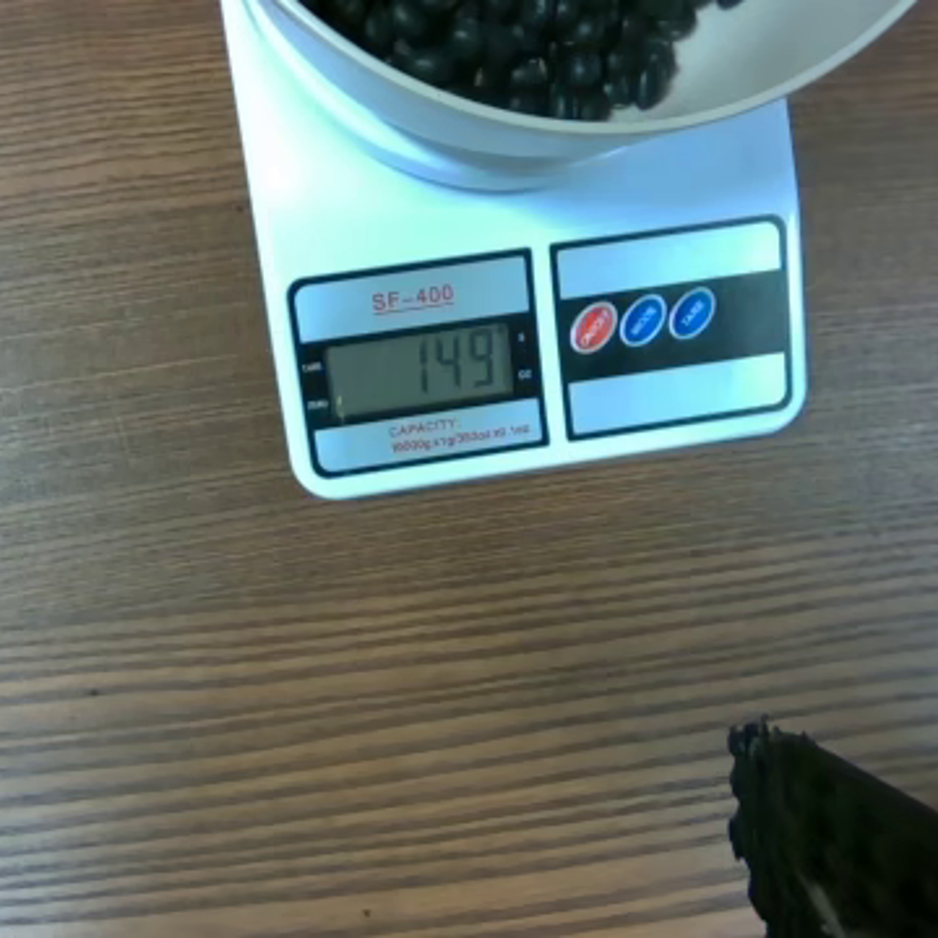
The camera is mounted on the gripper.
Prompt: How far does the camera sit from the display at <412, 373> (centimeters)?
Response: Estimated at 23.7 cm.

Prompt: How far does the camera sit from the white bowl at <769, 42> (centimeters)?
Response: Estimated at 18.7 cm.

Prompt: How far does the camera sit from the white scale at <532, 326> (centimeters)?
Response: Estimated at 23.7 cm.

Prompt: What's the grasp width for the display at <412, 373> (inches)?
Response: Just about 0.8 in.

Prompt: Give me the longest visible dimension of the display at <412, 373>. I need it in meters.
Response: It comes to about 0.051 m.

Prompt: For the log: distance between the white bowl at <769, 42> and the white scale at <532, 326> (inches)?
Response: Roughly 3.4 in.

